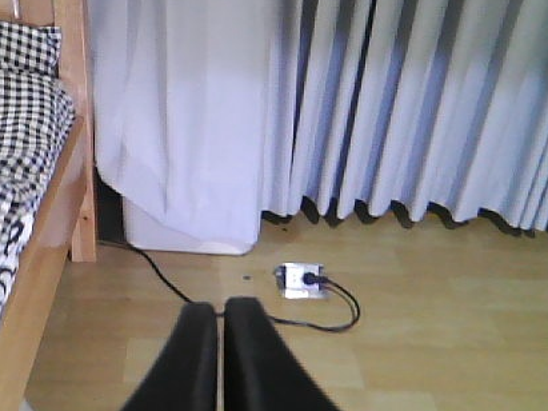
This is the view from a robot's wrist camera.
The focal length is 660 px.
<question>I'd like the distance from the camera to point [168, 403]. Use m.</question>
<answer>It's about 0.083 m away.</answer>
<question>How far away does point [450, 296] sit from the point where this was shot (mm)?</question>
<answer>The depth is 1663 mm.</answer>
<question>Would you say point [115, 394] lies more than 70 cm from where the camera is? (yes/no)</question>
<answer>yes</answer>
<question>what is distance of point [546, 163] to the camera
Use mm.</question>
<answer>It's about 1803 mm away.</answer>
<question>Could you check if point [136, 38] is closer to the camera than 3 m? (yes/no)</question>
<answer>yes</answer>
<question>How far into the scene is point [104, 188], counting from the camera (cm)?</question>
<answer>Its depth is about 161.3 cm.</answer>
